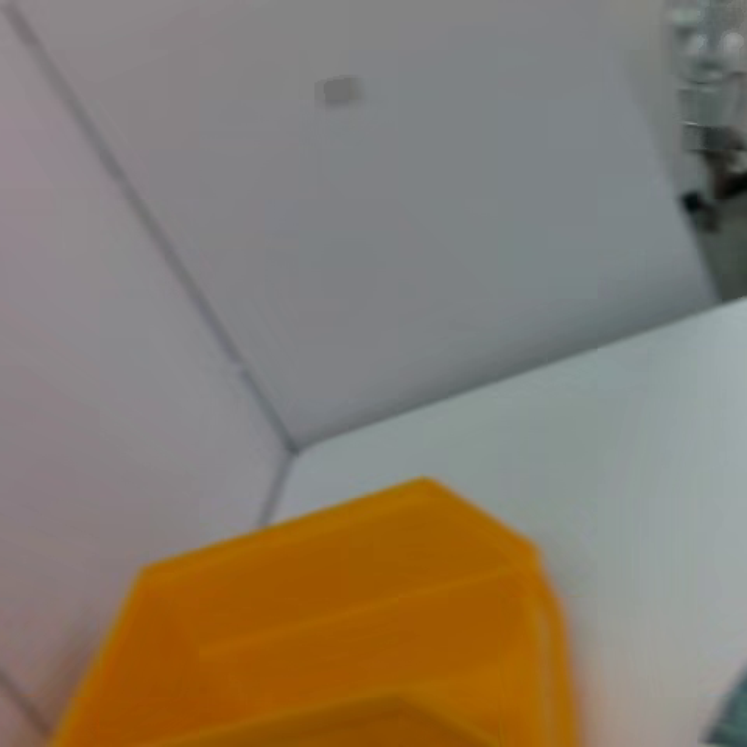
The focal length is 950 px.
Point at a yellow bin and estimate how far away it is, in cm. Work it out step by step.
Position in the image: (389, 618)
Edges: (122, 613), (559, 613)
Apparent size = 559 - 122 = 437 px
Actual size ≈ 22.8 cm
Depth = focal length * actual size / apparent size = 950 * 22.8 / 437 = 49.6 cm
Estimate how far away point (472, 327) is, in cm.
81.8
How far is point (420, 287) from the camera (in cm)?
80.4
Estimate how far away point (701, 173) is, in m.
2.283
